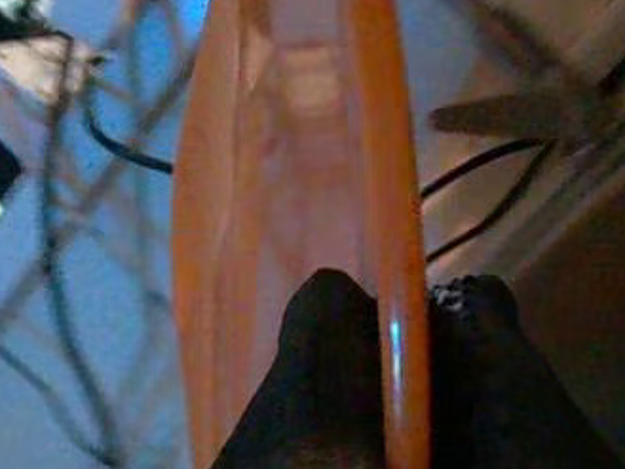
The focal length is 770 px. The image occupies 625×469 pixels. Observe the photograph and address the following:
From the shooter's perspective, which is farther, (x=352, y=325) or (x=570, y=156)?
(x=570, y=156)

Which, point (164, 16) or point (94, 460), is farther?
point (94, 460)

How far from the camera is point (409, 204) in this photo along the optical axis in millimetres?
74

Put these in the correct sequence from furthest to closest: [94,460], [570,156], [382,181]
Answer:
[94,460] > [570,156] > [382,181]

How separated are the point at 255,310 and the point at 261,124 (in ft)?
0.136

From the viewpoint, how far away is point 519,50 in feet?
1.285

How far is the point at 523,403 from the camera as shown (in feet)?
0.220

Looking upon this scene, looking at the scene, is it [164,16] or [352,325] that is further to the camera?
[164,16]

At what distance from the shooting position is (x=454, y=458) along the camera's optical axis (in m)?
0.068

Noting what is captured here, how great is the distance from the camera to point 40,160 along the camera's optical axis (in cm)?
46.8

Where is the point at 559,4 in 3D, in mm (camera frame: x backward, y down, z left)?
(-434, -132, -143)

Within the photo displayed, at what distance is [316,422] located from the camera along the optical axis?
0.067 metres

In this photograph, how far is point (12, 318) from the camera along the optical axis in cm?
51.8

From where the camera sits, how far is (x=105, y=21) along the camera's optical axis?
16.68 inches

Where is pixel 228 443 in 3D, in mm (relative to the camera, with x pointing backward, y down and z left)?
(-69, 19, 8)

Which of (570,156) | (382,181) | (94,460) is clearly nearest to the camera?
(382,181)

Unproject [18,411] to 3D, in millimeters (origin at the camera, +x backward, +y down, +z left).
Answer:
(-552, 127, 211)

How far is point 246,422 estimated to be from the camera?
70 mm

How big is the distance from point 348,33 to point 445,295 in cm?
3.0

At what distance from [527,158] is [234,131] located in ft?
0.980

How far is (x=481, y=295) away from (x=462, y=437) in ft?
0.063

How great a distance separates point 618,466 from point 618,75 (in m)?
0.410
